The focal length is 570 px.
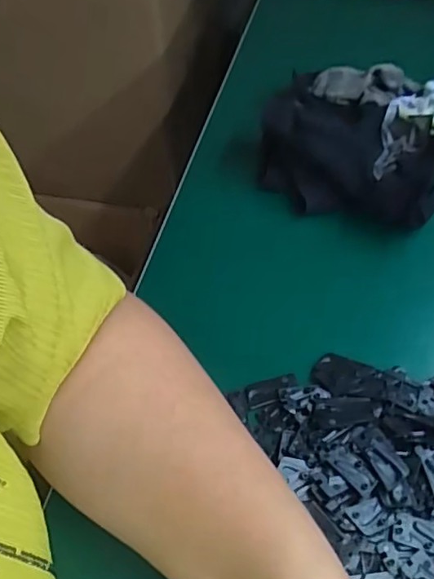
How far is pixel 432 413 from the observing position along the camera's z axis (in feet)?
1.082

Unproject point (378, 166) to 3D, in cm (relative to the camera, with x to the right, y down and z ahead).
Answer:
(11.4, -7.9, 43.2)

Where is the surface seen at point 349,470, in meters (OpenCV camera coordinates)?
(0.072, 0.099, 0.292)

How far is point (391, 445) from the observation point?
0.989 ft

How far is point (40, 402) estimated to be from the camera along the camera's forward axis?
0.825 feet

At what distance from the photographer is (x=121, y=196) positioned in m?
0.991

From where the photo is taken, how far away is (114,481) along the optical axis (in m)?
0.243

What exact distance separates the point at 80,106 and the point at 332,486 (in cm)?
74.1

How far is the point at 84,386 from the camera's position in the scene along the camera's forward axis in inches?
10.42

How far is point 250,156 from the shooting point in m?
0.494

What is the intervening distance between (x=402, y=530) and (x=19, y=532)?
190 mm

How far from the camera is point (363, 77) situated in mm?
504

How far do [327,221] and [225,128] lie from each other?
5.15 inches

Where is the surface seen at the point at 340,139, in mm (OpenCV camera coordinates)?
(87, -98, 436)

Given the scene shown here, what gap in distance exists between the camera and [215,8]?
1.056 meters
